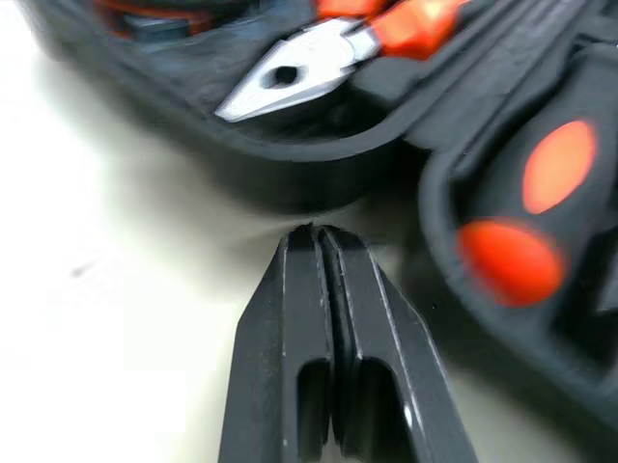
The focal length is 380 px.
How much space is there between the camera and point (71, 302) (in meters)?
0.088

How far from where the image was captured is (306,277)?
0.219 ft

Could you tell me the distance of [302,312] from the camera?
61 mm

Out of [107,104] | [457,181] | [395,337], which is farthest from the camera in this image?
[107,104]

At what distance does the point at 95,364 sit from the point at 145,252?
0.091 feet

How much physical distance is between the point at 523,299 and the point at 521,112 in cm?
4.9

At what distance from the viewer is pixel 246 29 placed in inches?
4.47

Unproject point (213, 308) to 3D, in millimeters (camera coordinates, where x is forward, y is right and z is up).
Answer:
(87, -22, -18)

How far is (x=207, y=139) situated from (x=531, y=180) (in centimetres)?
7.1

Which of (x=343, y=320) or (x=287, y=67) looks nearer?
(x=343, y=320)

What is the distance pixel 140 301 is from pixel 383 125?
0.068 m

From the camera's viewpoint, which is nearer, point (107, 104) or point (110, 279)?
point (110, 279)

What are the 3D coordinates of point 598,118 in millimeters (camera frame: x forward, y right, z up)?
(94, 73, 28)

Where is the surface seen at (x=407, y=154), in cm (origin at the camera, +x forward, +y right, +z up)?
(8.8, 2.3, 1.8)

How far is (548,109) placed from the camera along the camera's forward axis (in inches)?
3.70

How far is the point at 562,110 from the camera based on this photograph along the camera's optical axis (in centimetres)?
9.4

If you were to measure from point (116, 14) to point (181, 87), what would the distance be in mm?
47

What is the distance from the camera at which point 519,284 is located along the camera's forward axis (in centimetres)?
7.3

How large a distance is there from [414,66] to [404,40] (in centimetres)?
1.7

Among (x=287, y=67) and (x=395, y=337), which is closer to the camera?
(x=395, y=337)

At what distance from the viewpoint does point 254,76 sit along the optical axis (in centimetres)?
9.8

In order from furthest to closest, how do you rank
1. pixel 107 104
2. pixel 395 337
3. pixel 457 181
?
1. pixel 107 104
2. pixel 457 181
3. pixel 395 337

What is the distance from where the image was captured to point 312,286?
0.214ft
